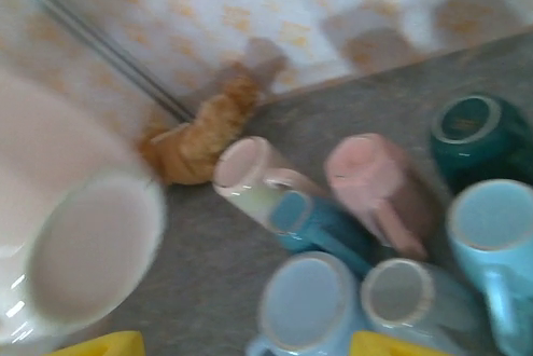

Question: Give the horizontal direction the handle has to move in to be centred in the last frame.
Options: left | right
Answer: left

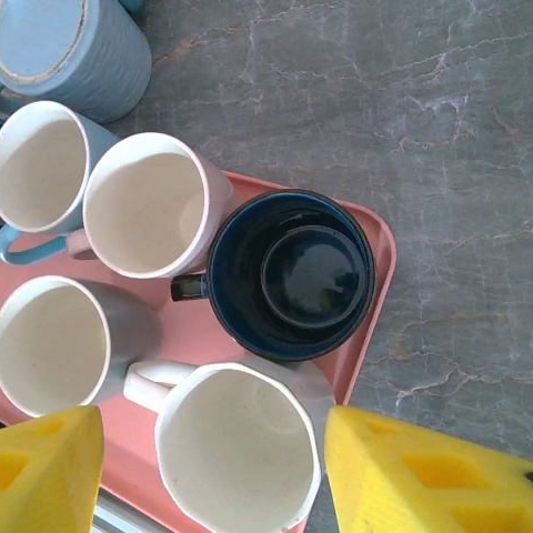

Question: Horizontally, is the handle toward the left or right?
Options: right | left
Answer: left

